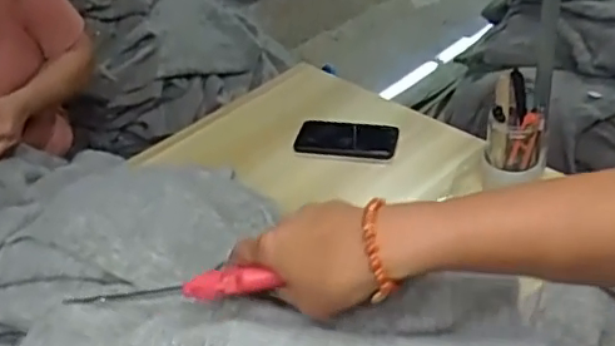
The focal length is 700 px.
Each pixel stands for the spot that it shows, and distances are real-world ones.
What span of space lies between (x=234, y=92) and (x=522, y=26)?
0.820m

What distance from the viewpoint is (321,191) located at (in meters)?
1.054

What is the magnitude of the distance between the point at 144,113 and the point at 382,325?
1.169 meters

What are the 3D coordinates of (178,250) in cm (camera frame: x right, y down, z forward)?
(-13.4, 8.0, 74.6)

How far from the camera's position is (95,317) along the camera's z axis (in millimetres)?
505

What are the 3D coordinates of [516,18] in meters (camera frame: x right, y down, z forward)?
(0.592, -0.438, 1.932)

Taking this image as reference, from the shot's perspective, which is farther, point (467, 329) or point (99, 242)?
point (99, 242)

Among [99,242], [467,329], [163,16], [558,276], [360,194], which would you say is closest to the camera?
[558,276]

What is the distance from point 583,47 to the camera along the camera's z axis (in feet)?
5.839

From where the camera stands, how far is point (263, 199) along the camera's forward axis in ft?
2.883

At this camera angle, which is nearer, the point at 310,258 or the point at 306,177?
the point at 310,258

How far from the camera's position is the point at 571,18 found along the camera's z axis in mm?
1791

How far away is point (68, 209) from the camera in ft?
2.554

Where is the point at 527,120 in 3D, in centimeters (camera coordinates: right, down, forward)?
(28.6, -6.7, 89.2)

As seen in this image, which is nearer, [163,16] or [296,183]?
[296,183]

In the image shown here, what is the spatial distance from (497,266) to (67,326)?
0.992 feet

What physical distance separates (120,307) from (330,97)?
28.48 inches

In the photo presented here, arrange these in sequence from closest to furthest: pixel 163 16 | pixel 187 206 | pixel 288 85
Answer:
1. pixel 187 206
2. pixel 288 85
3. pixel 163 16

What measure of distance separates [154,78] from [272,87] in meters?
0.462

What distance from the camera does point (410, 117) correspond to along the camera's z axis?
1.107 metres

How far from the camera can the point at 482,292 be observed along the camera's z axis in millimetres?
509

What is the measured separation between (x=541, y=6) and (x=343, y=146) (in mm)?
1036

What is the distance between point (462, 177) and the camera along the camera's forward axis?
0.987 metres
